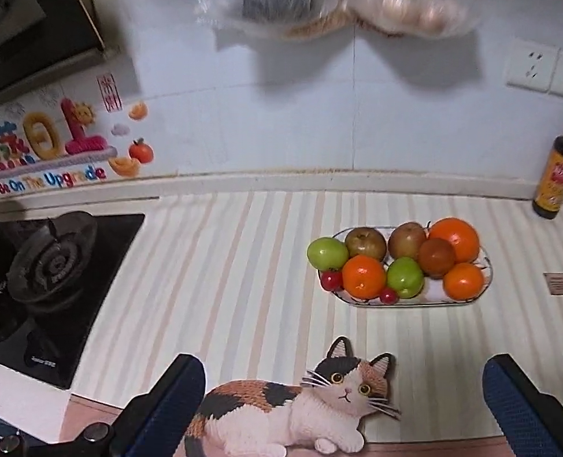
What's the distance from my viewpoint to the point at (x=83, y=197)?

81.2 cm

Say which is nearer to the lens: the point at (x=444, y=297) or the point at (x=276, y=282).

The point at (x=444, y=297)

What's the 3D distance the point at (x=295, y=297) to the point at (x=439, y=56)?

45.5 cm

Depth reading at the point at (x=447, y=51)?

47.8 cm

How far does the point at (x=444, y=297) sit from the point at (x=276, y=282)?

26.4 cm

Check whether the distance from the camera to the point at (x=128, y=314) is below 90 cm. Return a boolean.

True

